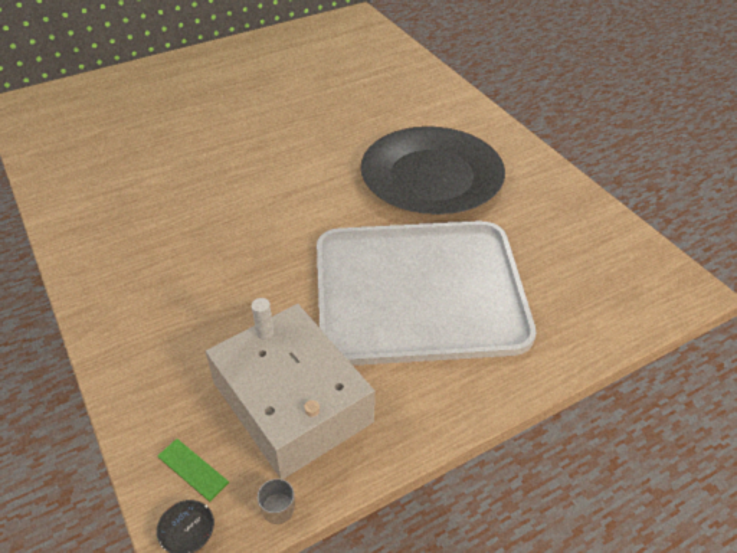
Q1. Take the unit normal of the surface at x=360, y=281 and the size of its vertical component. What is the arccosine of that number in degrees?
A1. 0

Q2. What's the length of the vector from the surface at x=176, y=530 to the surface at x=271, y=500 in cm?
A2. 11

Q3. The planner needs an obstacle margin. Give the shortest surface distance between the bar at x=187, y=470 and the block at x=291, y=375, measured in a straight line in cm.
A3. 5

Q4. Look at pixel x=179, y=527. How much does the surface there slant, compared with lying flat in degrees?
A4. 0

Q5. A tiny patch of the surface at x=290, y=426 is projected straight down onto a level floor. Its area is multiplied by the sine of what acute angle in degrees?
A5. 90

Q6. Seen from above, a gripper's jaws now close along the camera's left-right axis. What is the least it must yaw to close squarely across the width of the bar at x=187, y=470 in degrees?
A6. 51

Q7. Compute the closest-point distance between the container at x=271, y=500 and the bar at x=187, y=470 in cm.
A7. 5

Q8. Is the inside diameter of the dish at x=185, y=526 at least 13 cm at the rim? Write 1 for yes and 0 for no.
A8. 0

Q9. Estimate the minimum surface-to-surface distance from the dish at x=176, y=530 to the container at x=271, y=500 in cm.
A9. 5

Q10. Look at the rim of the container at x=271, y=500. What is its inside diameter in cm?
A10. 4

